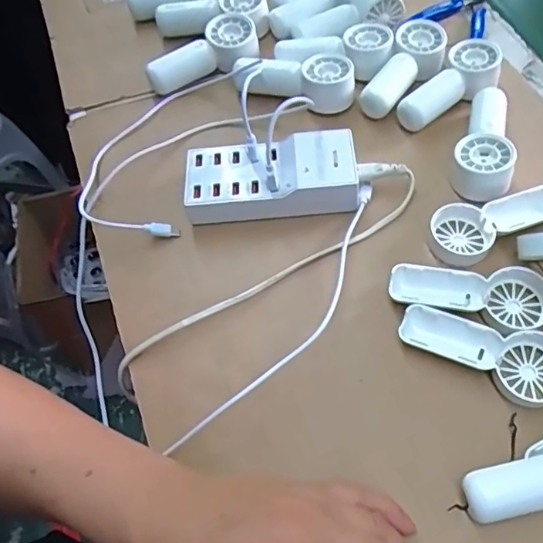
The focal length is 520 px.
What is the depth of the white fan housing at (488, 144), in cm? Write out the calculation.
Edge pixels: (497, 87), (475, 202)
Real size ~ 9.7 cm
Size in pixels = sqrt((497 - 475)**2 + (202 - 87)**2) = 117 px
Depth = focal length * real size / size in pixels = 520 * 9.7 / 117 = 43.1 cm
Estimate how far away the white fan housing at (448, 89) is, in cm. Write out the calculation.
Edge pixels: (396, 114), (502, 51)
Real size ~ 11.0 cm
Size in pixels = sqrt((502 - 396)**2 + (114 - 51)**2) = 123 px
Depth = focal length * real size / size in pixels = 520 * 11.0 / 123 = 46.5 cm
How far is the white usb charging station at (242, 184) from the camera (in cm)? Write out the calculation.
Edge pixels: (184, 184), (357, 169)
Real size ~ 13.9 cm
Size in pixels = sqrt((357 - 184)**2 + (184 - 169)**2) = 174 px
Depth = focal length * real size / size in pixels = 520 * 13.9 / 174 = 41.5 cm
